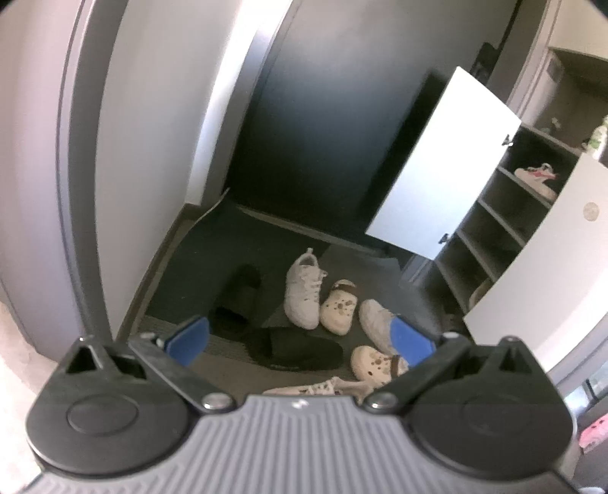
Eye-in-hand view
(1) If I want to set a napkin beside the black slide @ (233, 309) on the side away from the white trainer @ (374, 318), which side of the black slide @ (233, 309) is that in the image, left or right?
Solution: left
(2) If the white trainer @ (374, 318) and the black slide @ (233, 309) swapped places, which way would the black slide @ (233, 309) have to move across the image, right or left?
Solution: right
